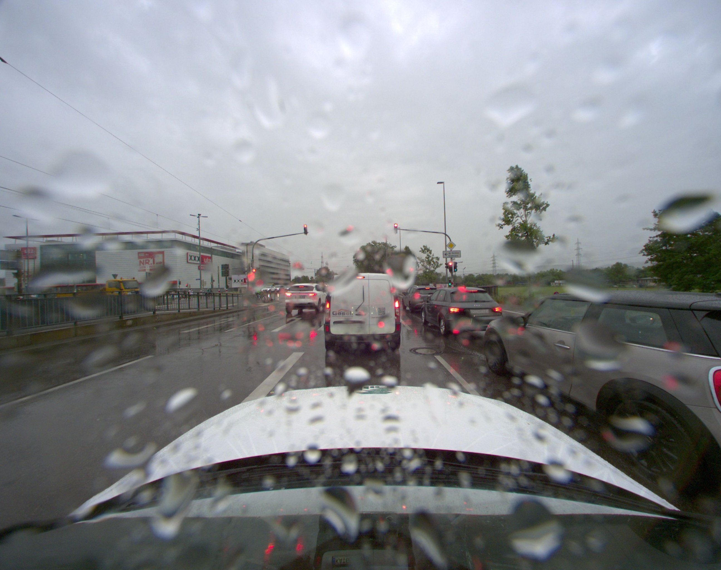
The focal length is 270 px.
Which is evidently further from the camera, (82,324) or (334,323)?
(82,324)

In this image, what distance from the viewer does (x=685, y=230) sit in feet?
96.5

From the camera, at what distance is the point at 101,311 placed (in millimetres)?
8603

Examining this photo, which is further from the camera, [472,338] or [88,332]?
[88,332]

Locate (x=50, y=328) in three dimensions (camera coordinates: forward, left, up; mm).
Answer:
(7283, 8506, -1209)

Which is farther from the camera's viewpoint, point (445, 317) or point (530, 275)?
point (530, 275)

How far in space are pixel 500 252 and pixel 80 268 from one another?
3138 cm

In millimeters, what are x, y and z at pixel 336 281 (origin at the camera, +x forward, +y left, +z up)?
(6009, 652, 48)

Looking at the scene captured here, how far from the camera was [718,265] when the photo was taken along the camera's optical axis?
81.5ft

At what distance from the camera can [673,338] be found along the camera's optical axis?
2.04 meters

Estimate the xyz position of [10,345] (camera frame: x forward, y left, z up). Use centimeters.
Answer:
(627, 826, -142)

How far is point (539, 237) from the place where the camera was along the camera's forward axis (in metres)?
15.5

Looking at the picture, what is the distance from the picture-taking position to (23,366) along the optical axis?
643cm

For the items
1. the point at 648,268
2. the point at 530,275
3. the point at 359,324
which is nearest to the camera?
the point at 359,324

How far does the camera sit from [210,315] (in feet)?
44.3

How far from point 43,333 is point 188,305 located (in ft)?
19.7

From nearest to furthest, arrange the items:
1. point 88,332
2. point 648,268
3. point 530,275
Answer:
point 88,332 < point 530,275 < point 648,268

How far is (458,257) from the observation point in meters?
23.0

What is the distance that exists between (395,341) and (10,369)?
8924 mm

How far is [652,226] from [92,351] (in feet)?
157

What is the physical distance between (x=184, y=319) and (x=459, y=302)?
37.3 feet

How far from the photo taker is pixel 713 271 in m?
25.8

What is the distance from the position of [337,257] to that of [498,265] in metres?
19.7
